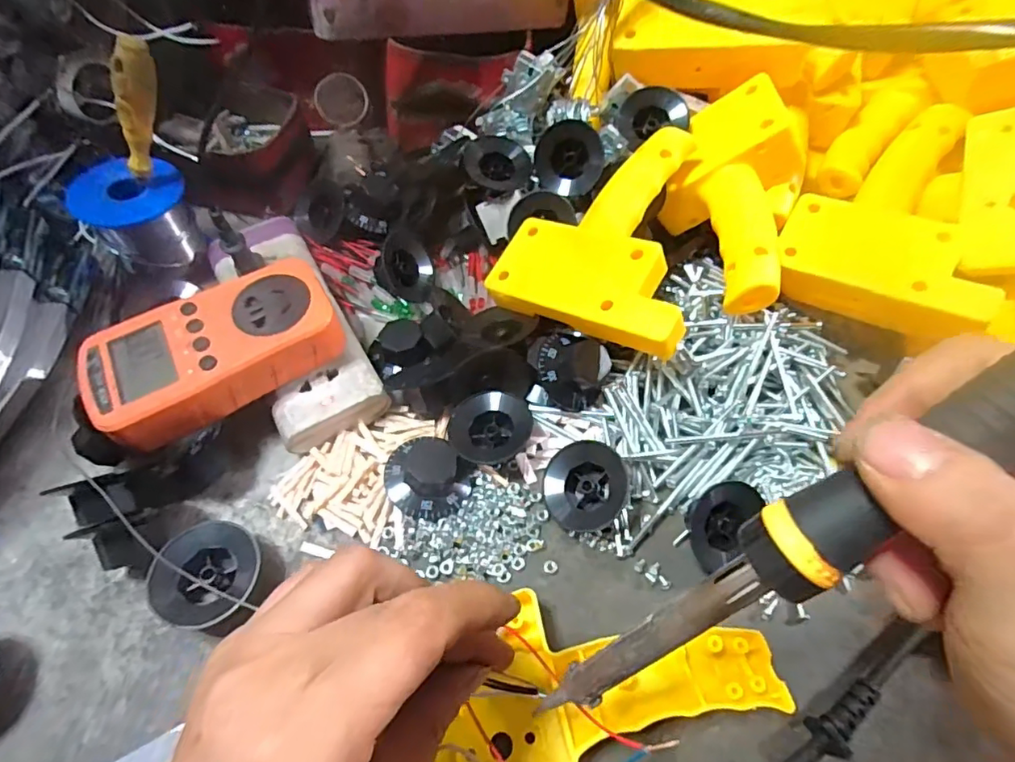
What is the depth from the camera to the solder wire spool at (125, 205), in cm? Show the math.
Opposite edges: (67, 212), (192, 212)
Real span across the line of sight: about 8.4 cm
Apparent span = 192 - 67 = 125 px
Focal length: about 540 px
Distance from the camera = focal length * real span / apparent span = 540 * 8.4 / 125 = 36.3 cm
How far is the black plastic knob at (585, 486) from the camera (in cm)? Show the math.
Opposite edges: (585, 440), (585, 532)
Real span across the line of sight: about 5.1 cm
Apparent span = 532 - 440 = 92 px
Distance from the camera = focal length * real span / apparent span = 540 * 5.1 / 92 = 29.9 cm
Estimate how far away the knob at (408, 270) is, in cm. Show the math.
Opposite edges: (406, 229), (406, 302)
Real span across the line of sight: about 5.1 cm
Apparent span = 302 - 229 = 73 px
Distance from the camera = focal length * real span / apparent span = 540 * 5.1 / 73 = 37.7 cm
